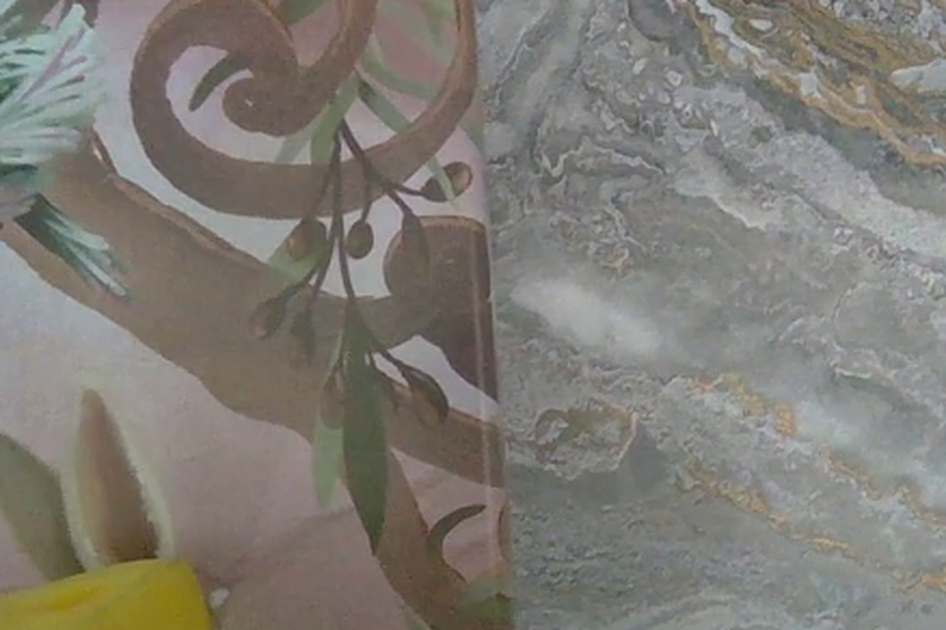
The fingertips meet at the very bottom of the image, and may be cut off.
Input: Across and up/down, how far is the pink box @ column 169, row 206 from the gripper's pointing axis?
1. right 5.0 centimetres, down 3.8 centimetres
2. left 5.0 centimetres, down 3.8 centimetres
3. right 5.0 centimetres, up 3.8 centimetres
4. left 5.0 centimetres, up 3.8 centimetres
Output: 4. left 5.0 centimetres, up 3.8 centimetres
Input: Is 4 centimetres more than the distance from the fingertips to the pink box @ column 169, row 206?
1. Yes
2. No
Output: 2. No
